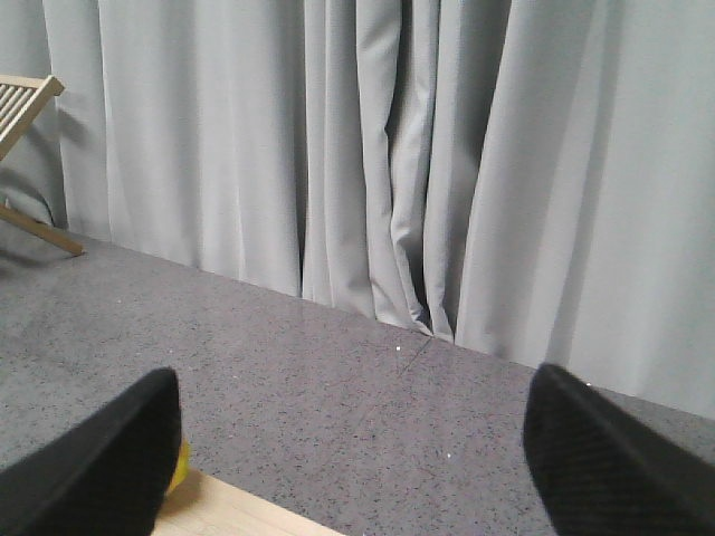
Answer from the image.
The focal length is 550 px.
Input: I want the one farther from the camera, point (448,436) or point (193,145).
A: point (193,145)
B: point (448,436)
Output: A
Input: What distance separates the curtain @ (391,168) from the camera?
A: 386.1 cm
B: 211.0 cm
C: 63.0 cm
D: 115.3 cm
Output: C
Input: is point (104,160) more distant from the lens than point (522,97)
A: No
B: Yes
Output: B
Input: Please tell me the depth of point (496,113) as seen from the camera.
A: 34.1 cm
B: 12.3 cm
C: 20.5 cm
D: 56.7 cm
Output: D
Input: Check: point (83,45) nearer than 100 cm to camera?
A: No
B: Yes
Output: B
